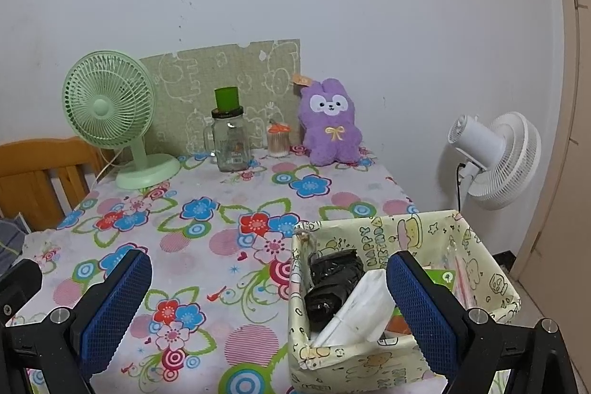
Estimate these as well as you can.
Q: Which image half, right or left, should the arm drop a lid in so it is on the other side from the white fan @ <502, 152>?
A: Left.
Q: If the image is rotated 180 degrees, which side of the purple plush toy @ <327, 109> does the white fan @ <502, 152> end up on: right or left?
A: Left.
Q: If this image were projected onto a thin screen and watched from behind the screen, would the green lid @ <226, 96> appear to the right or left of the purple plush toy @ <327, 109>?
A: Right.
